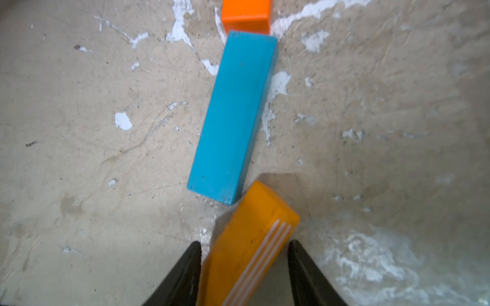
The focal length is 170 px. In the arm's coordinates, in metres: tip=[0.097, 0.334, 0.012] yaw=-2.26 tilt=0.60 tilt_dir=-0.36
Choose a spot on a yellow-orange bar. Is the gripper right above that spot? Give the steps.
Yellow-orange bar: at (222, 273)
Where the gripper would land: (244, 251)
Gap right in the picture ≈ -0.008 m
Gap up in the picture ≈ -0.007 m
Picture right, in the arm's axes = (cos(yaw), sin(yaw)) = (cos(-2.26), sin(-2.26)) = (-0.636, -0.772)
Picture up, in the arm's axes = (-sin(yaw), cos(yaw)) = (0.772, -0.636)
Move = gap right × picture right + gap up × picture up = -0.008 × (-0.636, -0.772) + (-0.007) × (0.772, -0.636) = (0.000, 0.011) m
Goal = tip + move = (0.097, 0.334) + (0.000, 0.011) = (0.097, 0.345) m
Distance to move = √(0.000² + 0.011²) = 0.011 m
Lined up (within 0.02 m)? 0.011 < 0.02, so yes
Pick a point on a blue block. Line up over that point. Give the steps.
Blue block: at (222, 160)
Where the gripper would land: (244, 251)
Gap right in the picture ≈ -0.011 m
Gap up in the picture ≈ 0.047 m
Picture right, in the arm's axes = (cos(yaw), sin(yaw)) = (cos(-2.26), sin(-2.26)) = (-0.636, -0.772)
Picture up, in the arm's axes = (-sin(yaw), cos(yaw)) = (0.772, -0.636)
Move = gap right × picture right + gap up × picture up = -0.011 × (-0.636, -0.772) + 0.047 × (0.772, -0.636) = (0.043, -0.021) m
Goal = tip + move = (0.097, 0.334) + (0.043, -0.021) = (0.140, 0.313) m
Distance to move = √(0.043² + (-0.021)²) = 0.048 m
Already lined up (within 0.02 m)? 0.048 ≥ 0.02, so no
